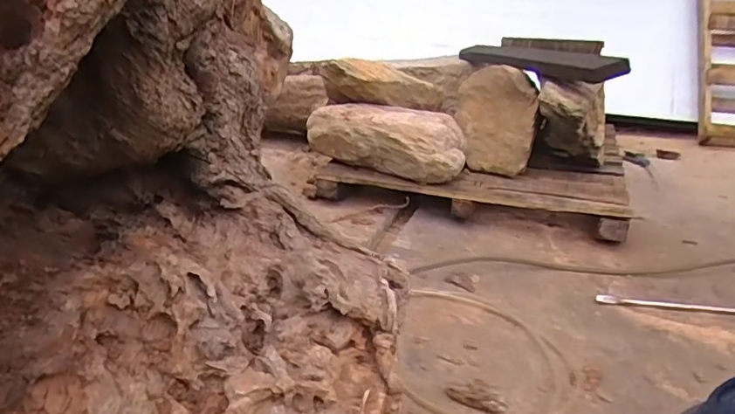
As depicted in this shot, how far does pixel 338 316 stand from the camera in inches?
24.30

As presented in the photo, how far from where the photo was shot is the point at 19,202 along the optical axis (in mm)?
482

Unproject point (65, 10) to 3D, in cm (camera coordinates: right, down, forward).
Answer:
(-13.5, -8.8, 23.8)

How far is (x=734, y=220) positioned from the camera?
1667mm

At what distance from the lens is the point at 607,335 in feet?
3.609

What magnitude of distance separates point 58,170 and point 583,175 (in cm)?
155.7

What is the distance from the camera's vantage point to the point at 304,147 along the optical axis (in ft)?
7.523

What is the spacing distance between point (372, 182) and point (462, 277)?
1.556ft

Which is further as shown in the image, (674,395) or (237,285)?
(674,395)

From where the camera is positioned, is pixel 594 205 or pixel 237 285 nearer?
pixel 237 285

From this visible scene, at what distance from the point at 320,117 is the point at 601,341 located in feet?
3.519

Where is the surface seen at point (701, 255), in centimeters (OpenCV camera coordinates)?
(89.1, 12.9, 141.8)

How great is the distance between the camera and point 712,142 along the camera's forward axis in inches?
94.68

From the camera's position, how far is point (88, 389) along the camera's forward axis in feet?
1.313

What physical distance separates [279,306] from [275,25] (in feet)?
1.160

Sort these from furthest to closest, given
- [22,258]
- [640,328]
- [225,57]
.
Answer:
1. [640,328]
2. [225,57]
3. [22,258]

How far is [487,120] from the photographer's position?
170.4 centimetres

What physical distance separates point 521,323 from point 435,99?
110.7 cm

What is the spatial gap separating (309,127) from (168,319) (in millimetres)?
1386

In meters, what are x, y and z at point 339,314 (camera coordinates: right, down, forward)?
(-0.033, 0.125, 0.616)

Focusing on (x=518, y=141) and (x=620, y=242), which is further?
(x=518, y=141)

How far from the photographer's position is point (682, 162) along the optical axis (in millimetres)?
2188

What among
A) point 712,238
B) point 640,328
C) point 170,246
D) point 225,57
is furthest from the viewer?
point 712,238
